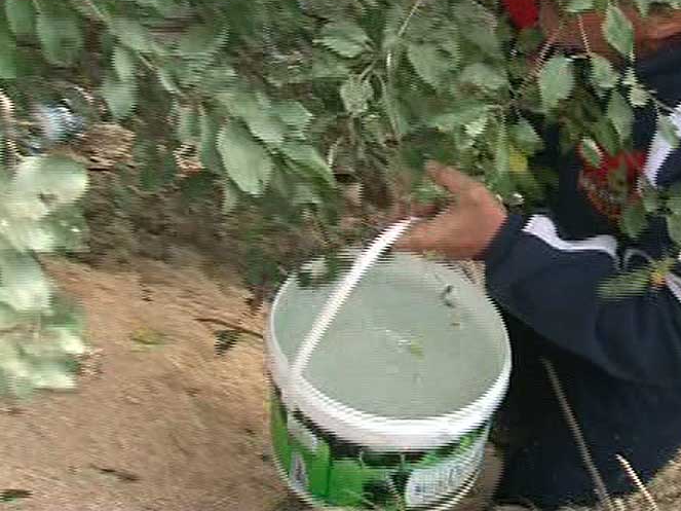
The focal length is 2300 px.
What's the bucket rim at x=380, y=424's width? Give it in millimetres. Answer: The bucket rim at x=380, y=424: about 233 millimetres.
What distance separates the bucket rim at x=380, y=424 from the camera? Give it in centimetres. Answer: Close to 244 centimetres.
